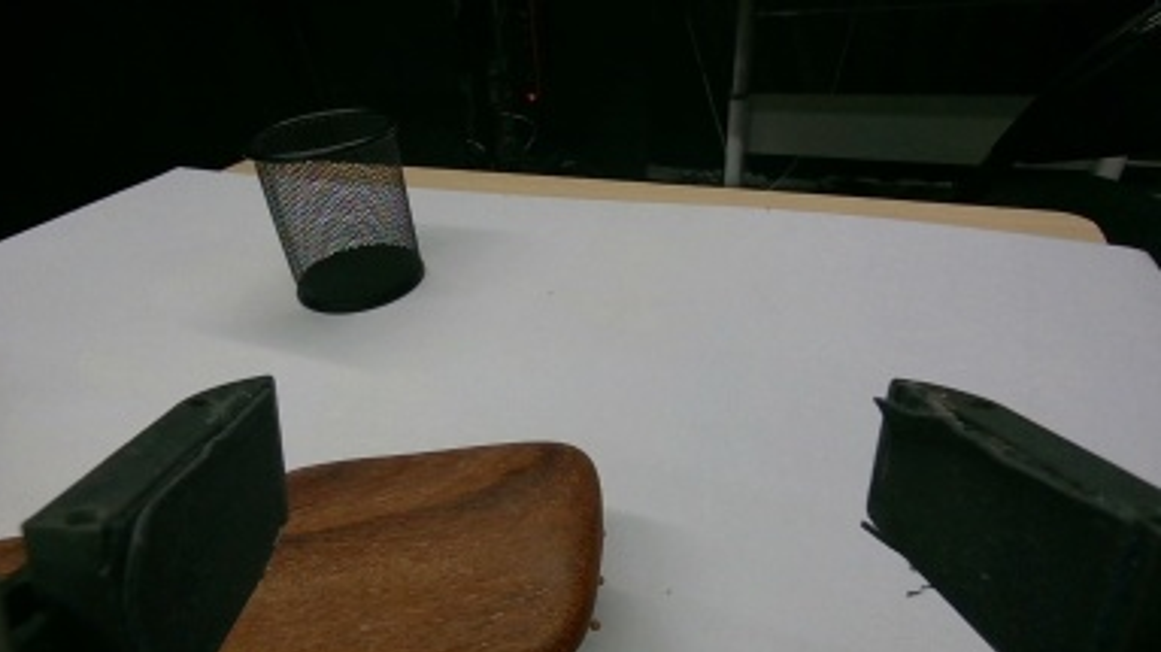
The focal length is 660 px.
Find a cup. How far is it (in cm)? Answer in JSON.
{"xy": [328, 162], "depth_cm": 34.4}
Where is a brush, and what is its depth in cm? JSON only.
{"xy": [416, 611], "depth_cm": 16.5}
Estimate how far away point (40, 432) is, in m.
0.33
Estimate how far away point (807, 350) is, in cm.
31.4
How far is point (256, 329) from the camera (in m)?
0.39
